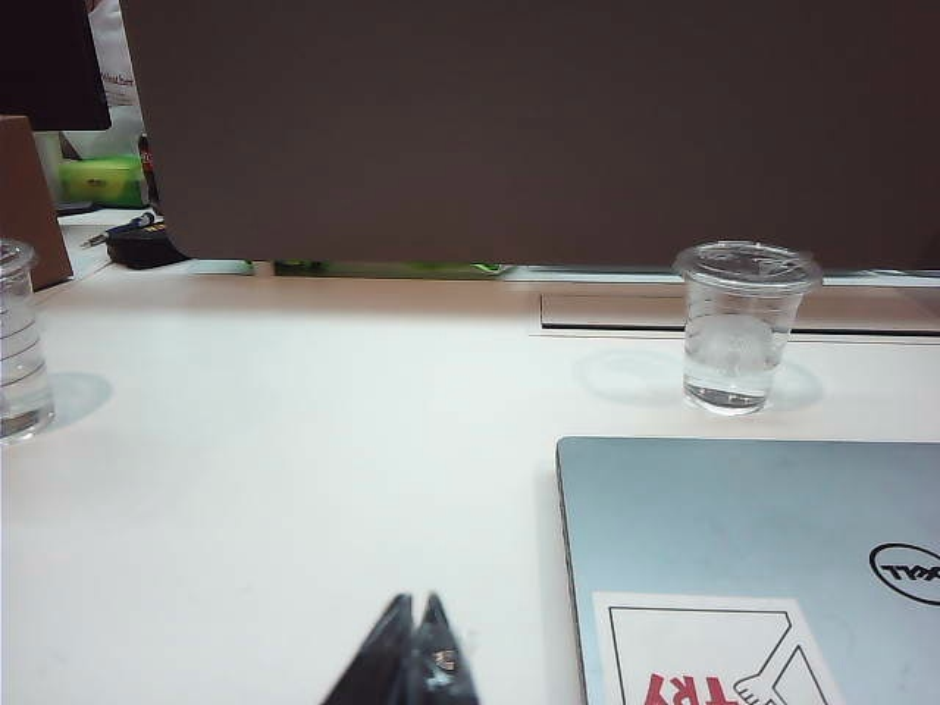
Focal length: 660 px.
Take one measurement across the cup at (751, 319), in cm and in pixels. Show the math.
Real size ≈ 12.2 cm
Endpoints: (745, 241), (758, 409)
Size in pixels = √((758 - 745)² + (409 - 241)²) = 169 px
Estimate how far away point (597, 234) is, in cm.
71.3
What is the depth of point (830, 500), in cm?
36.1
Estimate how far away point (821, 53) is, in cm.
61.5
